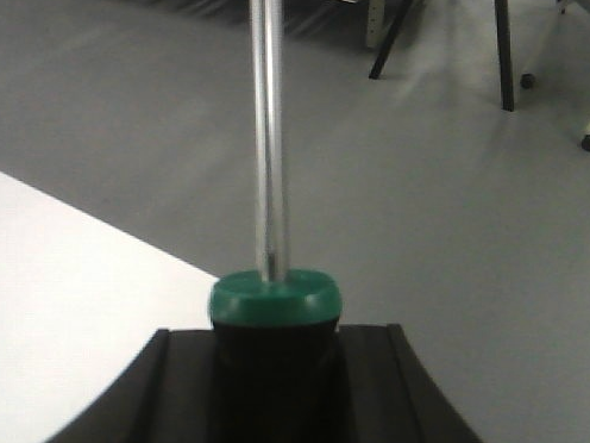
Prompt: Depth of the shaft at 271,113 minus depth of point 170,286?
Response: Something like -1.6 feet.

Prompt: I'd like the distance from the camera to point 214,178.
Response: It's roughly 6.3 feet from the lens.

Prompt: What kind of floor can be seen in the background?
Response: The floor is a plain grey surface.

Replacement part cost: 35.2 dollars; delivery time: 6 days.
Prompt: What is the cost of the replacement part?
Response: The replacement part costs 35.2 dollars.

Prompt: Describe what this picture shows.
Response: A black gripper holds a tool with a metal shaft and a green and black handle upright beside a white surface, with a grey floor and some furniture legs behind it.

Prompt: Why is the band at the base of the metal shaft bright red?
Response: The band at the base of the metal shaft is green, not red.

